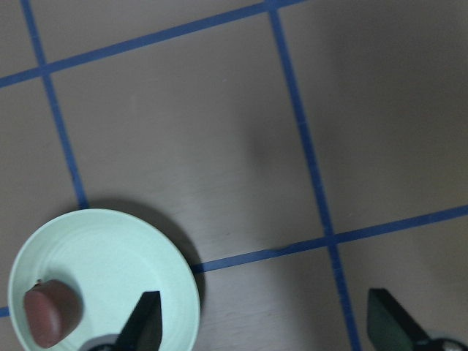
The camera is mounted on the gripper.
Checking: how far is the pale green plate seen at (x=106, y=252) from my camera right now?
Answer:
36.0 cm
Which way should I jog the tool to line it up with the pale green plate, left or right?
Answer:
left
